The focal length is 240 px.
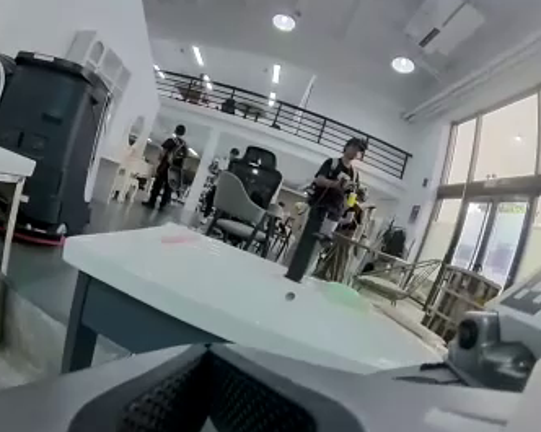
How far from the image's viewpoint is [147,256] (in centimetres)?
31.4

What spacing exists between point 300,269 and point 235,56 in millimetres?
7326

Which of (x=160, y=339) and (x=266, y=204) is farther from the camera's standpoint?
(x=266, y=204)

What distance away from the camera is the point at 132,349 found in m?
0.24

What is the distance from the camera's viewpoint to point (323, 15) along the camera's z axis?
509.6 centimetres

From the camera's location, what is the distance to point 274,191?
7.028 feet

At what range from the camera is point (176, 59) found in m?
6.67

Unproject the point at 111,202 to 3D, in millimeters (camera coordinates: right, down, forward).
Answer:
(-2119, -194, 2848)

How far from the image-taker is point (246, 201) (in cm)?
164.2

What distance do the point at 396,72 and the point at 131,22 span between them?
240.47 inches

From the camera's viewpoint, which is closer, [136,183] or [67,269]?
[67,269]

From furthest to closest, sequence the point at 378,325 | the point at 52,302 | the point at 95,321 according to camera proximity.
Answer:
the point at 52,302
the point at 378,325
the point at 95,321

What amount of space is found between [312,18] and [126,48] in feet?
15.62

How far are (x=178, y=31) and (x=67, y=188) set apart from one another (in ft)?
22.94

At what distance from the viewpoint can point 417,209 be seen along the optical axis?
18.139 feet

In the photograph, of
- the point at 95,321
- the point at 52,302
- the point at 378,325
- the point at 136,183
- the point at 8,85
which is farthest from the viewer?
the point at 136,183

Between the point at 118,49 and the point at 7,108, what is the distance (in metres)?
2.36

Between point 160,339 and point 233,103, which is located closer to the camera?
point 160,339

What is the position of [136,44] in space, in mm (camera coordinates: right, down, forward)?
(-1763, -2507, 2747)

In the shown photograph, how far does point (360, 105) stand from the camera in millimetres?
6418

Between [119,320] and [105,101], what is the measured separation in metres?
1.50

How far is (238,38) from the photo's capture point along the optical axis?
5.77 meters

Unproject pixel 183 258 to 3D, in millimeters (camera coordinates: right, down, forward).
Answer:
(-142, 71, 382)
